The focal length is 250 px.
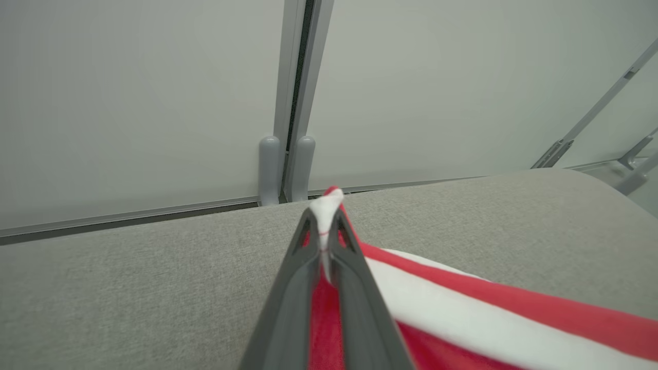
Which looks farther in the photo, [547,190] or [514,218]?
[547,190]

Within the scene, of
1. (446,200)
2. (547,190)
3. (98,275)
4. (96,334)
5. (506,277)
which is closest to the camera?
(96,334)

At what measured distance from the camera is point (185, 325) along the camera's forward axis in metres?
0.127

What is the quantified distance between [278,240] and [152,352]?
3.61 inches

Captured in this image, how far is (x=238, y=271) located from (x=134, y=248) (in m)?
0.068

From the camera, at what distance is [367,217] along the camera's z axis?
0.219 m

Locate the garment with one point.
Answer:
[565,314]

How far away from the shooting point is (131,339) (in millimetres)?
119

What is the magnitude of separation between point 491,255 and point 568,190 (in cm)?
27.6

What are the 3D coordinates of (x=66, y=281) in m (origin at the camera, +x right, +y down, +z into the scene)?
(-0.150, 0.049, 0.134)

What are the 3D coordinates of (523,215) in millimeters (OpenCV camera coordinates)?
(218, 22, 279)

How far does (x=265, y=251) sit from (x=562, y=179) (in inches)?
18.99

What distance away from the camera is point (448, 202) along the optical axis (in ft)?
0.867

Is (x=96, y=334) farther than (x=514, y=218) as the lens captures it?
No

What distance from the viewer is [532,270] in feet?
0.701

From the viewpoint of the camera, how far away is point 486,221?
25.3 centimetres

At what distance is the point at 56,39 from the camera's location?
0.235 meters

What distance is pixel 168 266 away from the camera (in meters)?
0.148
